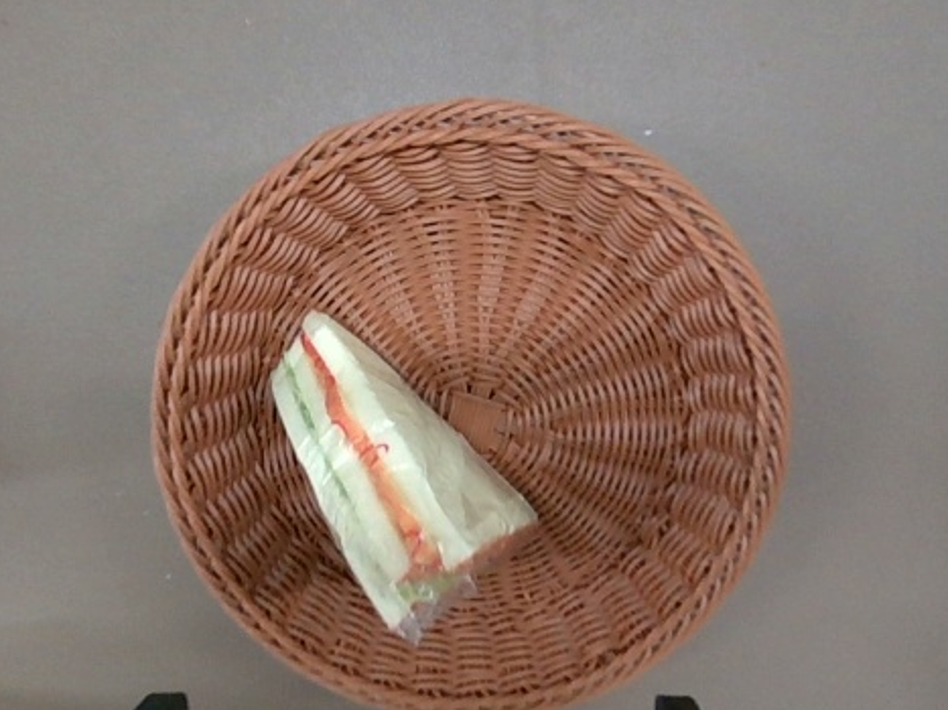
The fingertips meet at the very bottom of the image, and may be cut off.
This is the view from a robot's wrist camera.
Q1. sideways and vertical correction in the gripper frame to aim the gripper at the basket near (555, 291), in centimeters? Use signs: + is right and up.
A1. (4.7, 9.4)

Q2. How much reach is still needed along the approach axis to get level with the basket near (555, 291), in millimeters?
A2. 240

